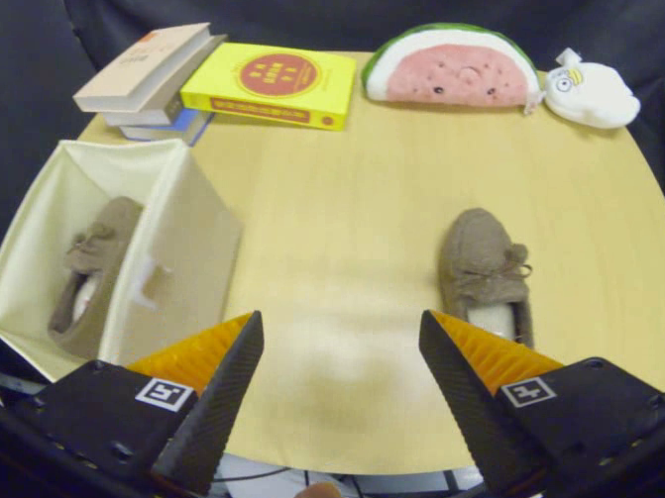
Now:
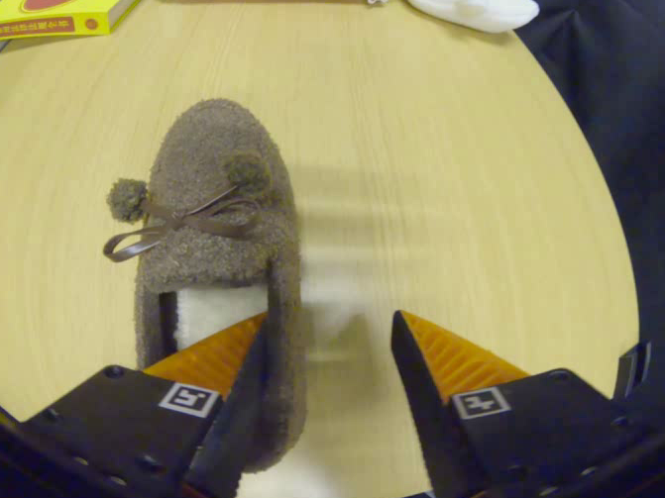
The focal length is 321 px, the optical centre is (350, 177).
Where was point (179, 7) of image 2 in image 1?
[390, 111]
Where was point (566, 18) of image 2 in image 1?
[658, 85]
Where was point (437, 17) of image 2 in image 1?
[569, 120]
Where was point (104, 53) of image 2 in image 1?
[347, 150]
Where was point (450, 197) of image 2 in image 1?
[588, 257]
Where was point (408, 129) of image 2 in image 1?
[566, 217]
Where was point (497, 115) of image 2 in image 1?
[612, 199]
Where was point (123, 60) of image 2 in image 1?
[374, 161]
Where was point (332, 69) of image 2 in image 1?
[521, 177]
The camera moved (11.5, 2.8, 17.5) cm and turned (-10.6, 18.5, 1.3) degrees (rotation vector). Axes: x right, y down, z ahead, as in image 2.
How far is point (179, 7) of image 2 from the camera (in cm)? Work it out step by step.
Same point in image 1: (390, 111)
Lens distortion: too large to triangulate
Depth by eye ≈ 28.7 cm
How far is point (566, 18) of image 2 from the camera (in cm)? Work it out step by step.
Same point in image 1: (658, 85)
Lens distortion: too large to triangulate
Depth by eye ≈ 63.7 cm
